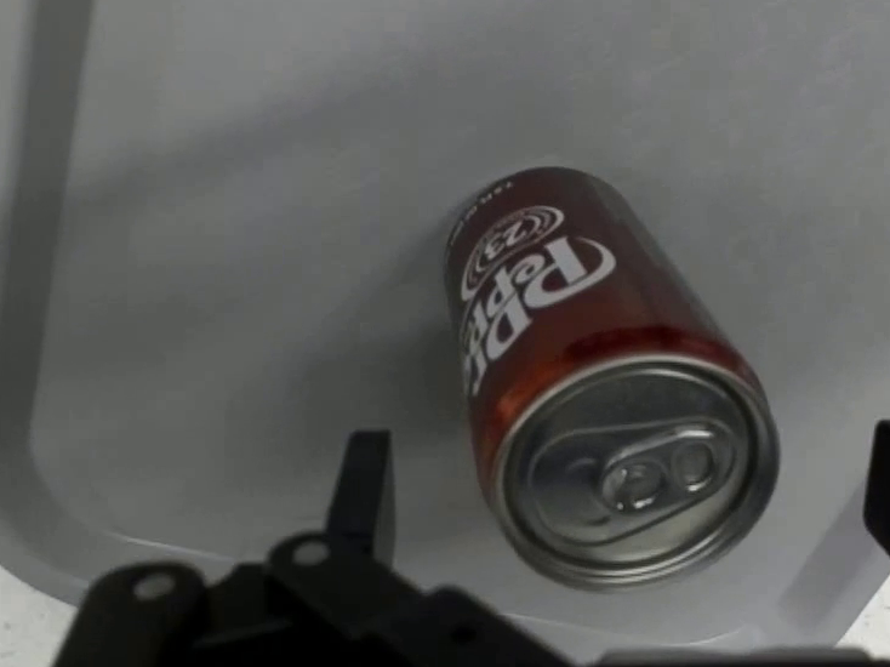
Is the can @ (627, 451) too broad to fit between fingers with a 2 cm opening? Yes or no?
Yes.
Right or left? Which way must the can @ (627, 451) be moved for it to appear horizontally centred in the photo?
Left.
